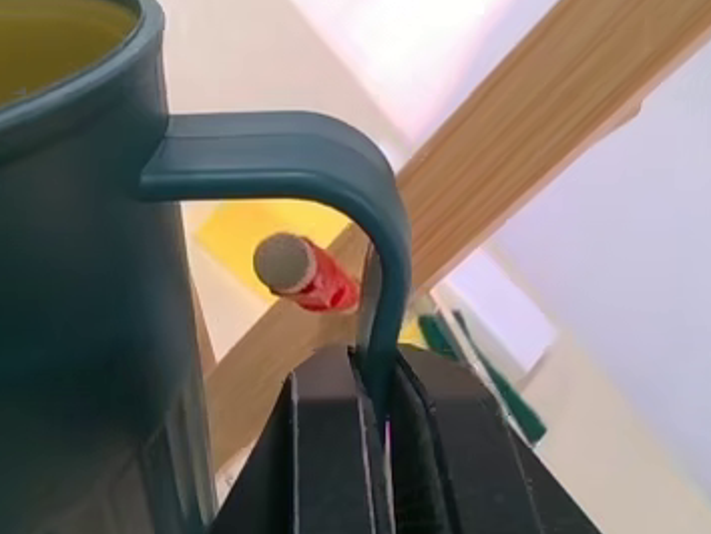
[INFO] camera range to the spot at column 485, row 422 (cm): 7.7
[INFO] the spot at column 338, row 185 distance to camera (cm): 8.3
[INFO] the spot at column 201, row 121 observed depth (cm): 9.0
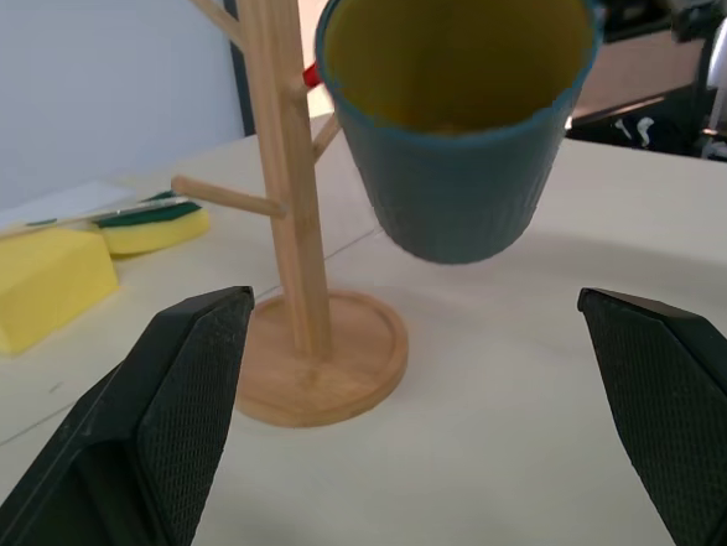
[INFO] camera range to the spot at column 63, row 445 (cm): 5.8
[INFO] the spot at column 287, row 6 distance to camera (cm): 22.1
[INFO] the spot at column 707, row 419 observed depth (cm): 6.4
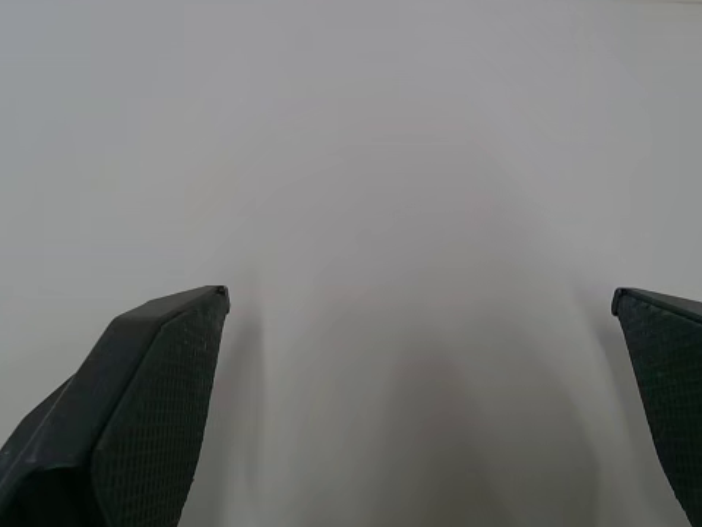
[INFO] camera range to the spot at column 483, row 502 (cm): 9.7
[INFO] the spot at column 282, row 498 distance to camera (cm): 9.9
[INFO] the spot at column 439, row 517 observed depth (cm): 9.6
